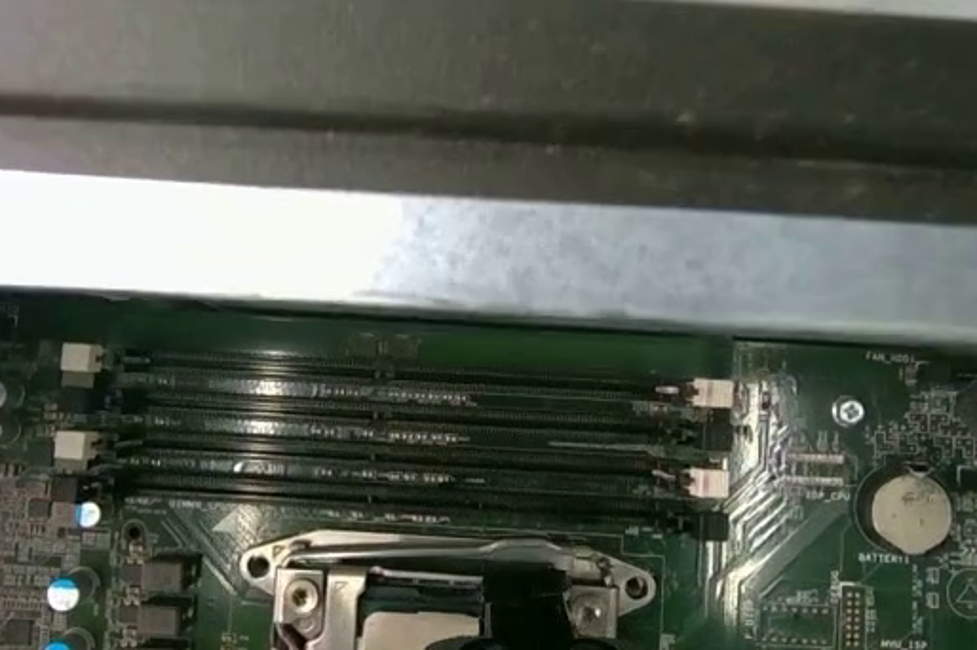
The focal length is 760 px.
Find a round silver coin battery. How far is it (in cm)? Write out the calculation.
Location: (909, 514)
Edge pixels: (885, 485), (941, 542)
Span in pixels = √((941 - 885)² + (542 - 485)²) = 80 px
True span ≈ 1.9 cm
Depth = focal length · true span / span in pixels = 760 · 1.9 / 80 = 18.1 cm
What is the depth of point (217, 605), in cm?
18.6
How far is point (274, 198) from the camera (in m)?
0.04
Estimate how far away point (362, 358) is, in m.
0.19
